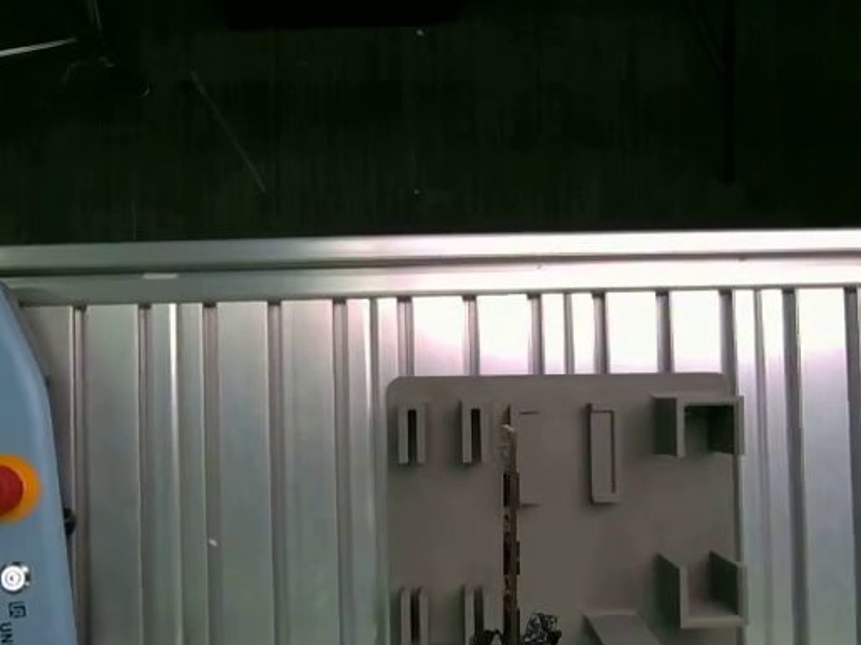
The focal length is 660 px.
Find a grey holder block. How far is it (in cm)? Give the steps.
Pixel: (699, 599)
Endpoints: (659, 590), (744, 590)
Size in the image = 744 - 659 = 85 px
Physical size ≈ 4.7 cm
Distance from the camera = focal length · physical size / size in the image = 660 · 4.7 / 85 = 36.5 cm
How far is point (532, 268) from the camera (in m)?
0.407
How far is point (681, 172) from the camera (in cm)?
123.6
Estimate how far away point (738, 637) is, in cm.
40.2
